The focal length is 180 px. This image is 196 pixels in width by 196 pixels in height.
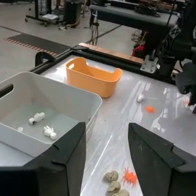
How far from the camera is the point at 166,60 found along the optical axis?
61.7 cm

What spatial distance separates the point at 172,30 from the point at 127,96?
10.91 inches

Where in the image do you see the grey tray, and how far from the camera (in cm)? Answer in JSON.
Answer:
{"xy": [38, 106], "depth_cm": 40.6}

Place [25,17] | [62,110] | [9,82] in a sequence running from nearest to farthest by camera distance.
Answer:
[9,82] < [62,110] < [25,17]

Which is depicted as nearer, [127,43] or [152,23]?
[152,23]

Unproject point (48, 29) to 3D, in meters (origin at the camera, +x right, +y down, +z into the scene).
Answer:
(-1.094, -1.524, 3.867)

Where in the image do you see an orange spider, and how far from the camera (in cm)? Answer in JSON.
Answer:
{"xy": [130, 176], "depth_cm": 30.3}

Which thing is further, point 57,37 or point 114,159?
point 57,37

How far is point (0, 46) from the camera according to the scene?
2.79m

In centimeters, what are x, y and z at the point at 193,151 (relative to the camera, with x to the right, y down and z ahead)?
(20.3, 11.4, 37.7)

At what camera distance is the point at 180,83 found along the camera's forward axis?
1.388 ft

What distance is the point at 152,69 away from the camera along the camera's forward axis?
2.164 ft

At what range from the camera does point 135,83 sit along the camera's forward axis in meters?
0.59

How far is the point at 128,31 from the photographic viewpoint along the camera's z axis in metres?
4.46

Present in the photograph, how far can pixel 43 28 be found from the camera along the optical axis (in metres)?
3.85

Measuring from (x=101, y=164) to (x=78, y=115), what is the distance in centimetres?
11.9

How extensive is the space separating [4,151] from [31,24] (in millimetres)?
4257

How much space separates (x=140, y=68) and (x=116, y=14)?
0.44 m

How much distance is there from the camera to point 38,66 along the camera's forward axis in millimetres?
558
